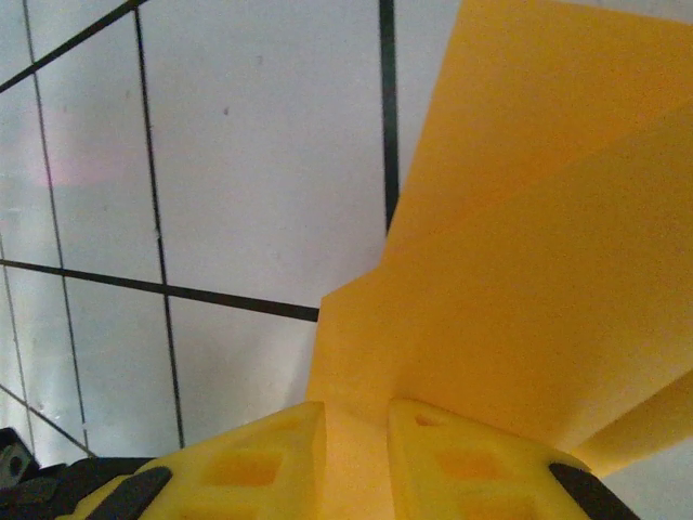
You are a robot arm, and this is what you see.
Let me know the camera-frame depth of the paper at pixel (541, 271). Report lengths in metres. Around 0.064 metres.
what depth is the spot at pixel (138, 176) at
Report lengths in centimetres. About 15.9 centimetres from the camera.
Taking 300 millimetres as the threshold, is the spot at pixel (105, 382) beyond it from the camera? No.
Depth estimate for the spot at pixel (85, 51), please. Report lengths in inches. Depth: 6.8 inches.
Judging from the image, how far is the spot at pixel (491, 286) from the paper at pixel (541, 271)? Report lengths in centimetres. Just about 0.8 centimetres.
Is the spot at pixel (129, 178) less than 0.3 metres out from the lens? Yes.
